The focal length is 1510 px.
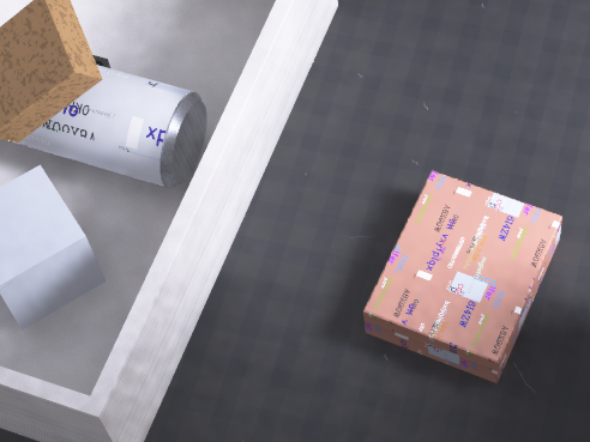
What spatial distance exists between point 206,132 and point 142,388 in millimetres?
171

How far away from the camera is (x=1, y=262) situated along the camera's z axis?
0.75 metres

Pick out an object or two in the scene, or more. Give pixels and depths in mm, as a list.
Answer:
- block (30,247): 752 mm
- box (31,67): 761 mm

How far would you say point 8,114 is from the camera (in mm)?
767

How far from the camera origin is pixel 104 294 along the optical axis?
31.22 inches

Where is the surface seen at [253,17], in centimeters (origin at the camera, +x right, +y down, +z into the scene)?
(-2.4, -11.8, 87.1)

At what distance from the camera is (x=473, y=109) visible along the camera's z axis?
831mm

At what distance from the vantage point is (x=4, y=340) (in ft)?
2.58

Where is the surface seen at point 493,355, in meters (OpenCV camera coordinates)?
(0.096, 0.065, 0.730)

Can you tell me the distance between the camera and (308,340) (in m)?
0.77

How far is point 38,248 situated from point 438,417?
21.6cm

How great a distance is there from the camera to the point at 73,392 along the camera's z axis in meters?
0.69

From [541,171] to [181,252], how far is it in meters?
0.21

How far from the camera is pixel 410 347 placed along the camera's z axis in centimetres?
76.1
